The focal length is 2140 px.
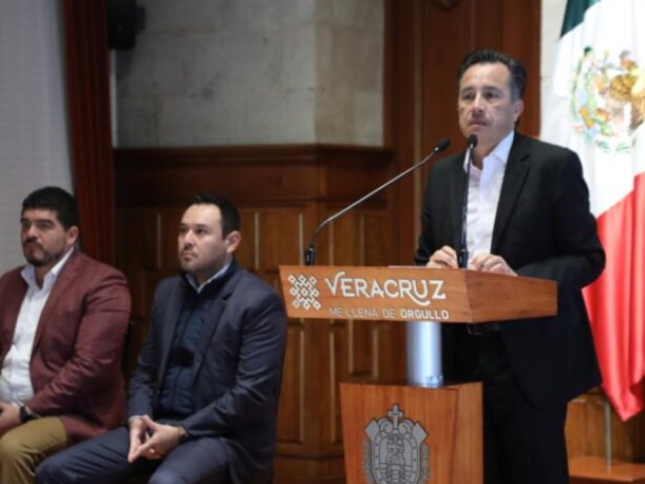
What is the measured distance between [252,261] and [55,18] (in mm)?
1441

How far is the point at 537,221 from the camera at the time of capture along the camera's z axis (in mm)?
5349

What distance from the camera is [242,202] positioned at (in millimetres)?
10006

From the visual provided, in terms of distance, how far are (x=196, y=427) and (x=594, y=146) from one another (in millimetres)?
2229

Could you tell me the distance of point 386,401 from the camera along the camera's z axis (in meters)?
4.84

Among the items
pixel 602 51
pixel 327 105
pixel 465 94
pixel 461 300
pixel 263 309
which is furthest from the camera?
pixel 327 105

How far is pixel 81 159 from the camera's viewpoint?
32.9 ft

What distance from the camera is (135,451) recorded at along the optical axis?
264 inches

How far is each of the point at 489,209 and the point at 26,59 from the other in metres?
4.64

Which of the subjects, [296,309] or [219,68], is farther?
[219,68]

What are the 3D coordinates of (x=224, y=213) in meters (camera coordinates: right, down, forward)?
(-0.33, -0.09, 7.17)

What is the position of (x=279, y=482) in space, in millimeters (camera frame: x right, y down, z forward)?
(-197, 1091, 9727)

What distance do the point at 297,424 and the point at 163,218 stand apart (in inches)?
51.4

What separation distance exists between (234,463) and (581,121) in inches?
88.8

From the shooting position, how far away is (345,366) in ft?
32.3

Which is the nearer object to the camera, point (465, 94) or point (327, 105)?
point (465, 94)

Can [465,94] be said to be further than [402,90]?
No

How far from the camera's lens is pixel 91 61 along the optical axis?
10.1m

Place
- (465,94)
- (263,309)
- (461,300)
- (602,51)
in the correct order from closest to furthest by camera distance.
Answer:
1. (461,300)
2. (465,94)
3. (263,309)
4. (602,51)

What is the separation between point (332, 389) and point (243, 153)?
116cm

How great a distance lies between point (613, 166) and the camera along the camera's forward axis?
8073mm

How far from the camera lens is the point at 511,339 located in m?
5.16

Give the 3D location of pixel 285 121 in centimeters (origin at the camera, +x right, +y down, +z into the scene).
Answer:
(-17, -55, 980)
